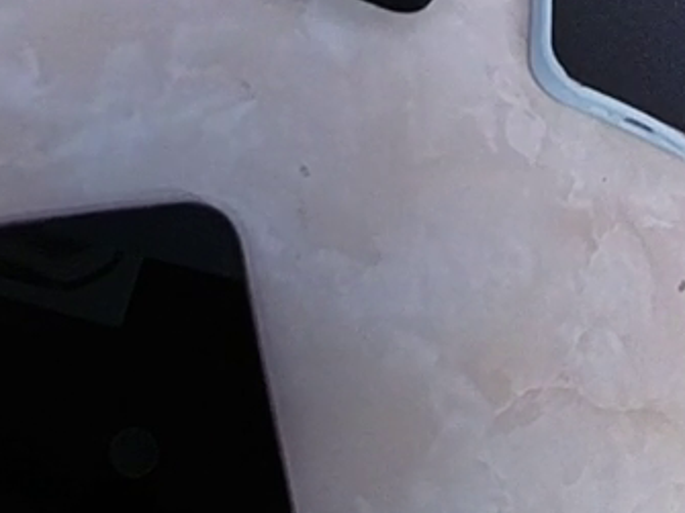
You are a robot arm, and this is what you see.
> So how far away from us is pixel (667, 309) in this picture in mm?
approx. 206 millimeters
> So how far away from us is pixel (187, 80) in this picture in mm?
approx. 184 millimeters
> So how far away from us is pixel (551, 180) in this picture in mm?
approx. 208 millimeters
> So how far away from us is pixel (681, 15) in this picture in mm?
approx. 239 millimeters
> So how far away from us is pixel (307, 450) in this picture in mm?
approx. 160 millimeters
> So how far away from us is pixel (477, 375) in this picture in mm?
approx. 179 millimeters
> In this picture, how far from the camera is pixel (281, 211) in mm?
approx. 179 millimeters
